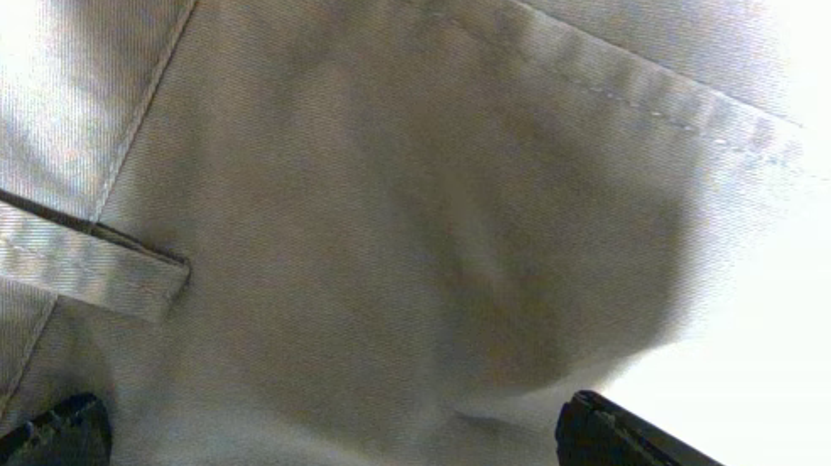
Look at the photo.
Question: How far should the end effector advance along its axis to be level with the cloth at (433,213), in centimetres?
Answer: 2.1

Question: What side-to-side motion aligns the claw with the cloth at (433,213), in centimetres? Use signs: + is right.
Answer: 1.9

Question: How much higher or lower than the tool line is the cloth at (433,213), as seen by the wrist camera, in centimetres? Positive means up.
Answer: 3.0

